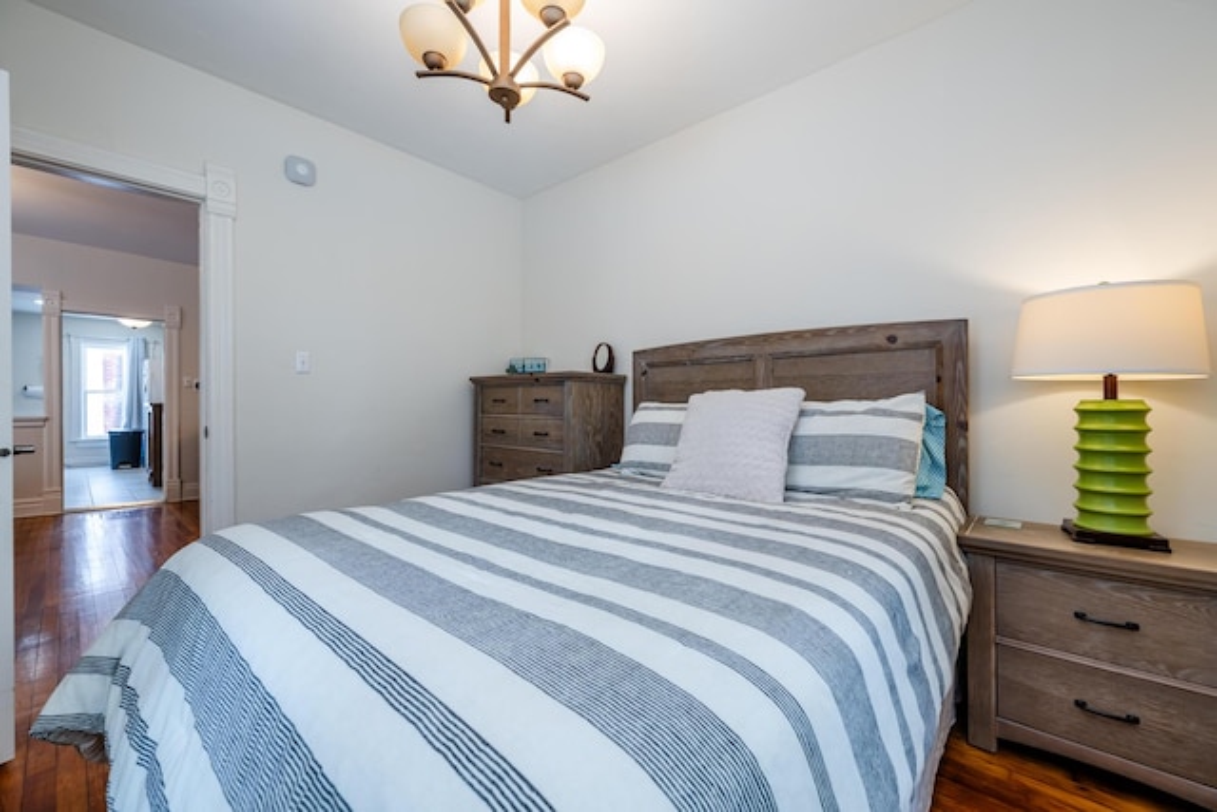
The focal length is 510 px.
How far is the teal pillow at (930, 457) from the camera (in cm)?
178.0
